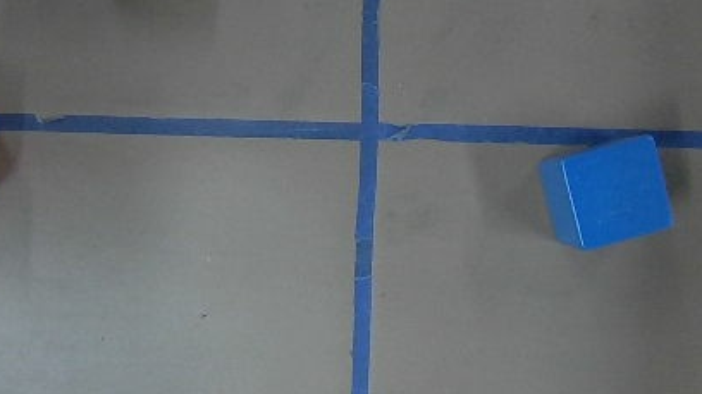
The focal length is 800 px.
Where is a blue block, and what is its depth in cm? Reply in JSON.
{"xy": [604, 190], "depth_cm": 41.0}
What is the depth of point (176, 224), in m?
0.463
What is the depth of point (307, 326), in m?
0.470
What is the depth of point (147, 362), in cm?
47.4
